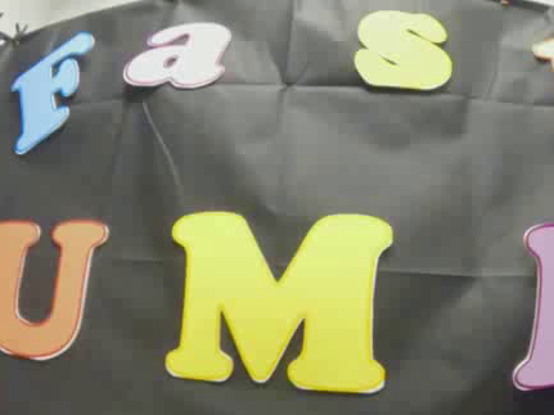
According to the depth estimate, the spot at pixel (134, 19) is 0.985 m from the camera.
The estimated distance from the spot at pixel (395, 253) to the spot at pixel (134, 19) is 0.966 m.
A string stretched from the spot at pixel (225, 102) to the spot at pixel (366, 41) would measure 0.356 m.
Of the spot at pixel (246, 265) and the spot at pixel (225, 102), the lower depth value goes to the spot at pixel (246, 265).
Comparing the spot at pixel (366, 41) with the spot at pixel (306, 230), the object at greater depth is the spot at pixel (366, 41).
